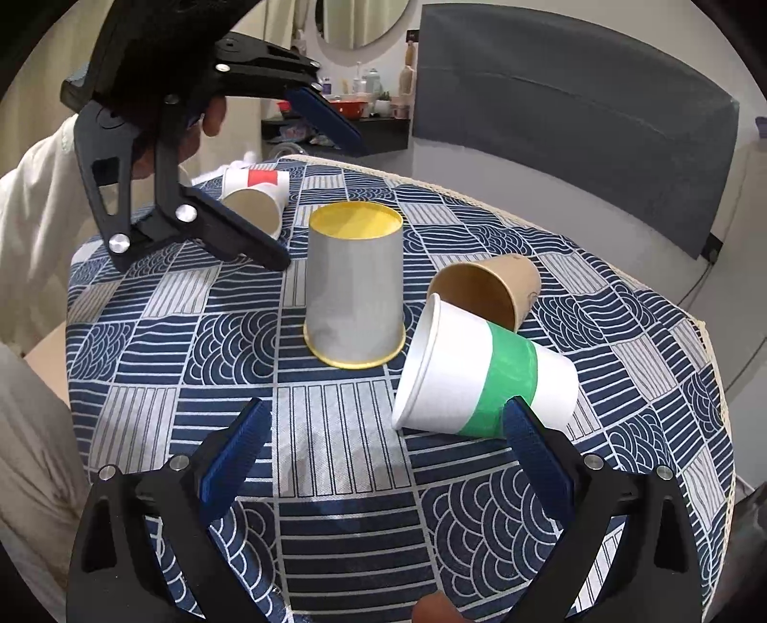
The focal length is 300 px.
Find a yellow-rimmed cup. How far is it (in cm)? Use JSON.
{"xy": [353, 327], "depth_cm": 17.4}
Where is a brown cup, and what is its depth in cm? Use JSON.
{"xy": [512, 275], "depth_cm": 17.7}
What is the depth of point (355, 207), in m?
0.170
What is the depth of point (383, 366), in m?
0.195
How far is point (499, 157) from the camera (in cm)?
84.3
